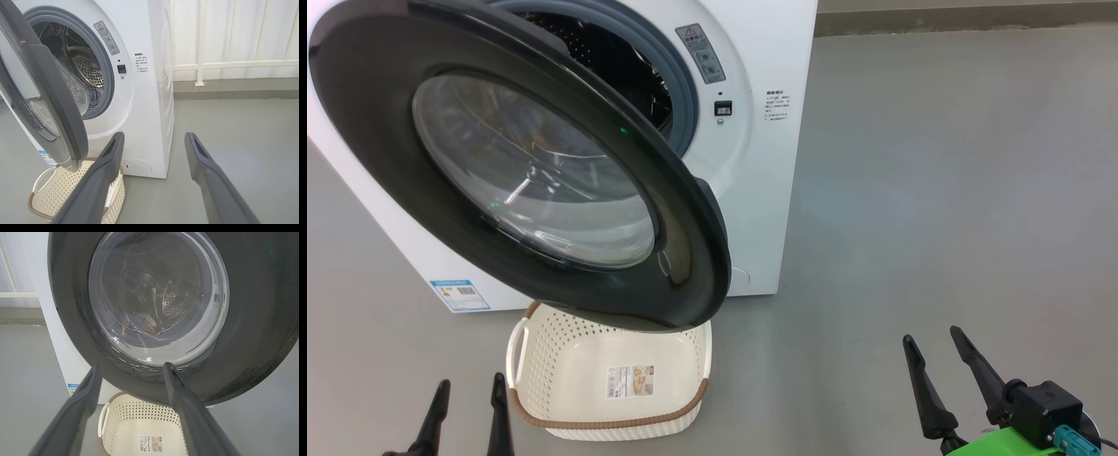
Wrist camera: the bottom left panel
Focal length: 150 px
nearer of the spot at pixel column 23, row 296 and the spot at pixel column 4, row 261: The spot at pixel column 4, row 261
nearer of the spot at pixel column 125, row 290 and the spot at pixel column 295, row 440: The spot at pixel column 125, row 290
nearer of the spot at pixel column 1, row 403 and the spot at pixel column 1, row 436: The spot at pixel column 1, row 436
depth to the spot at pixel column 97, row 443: 48.3 cm
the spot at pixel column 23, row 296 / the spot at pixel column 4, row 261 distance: 23.4 cm
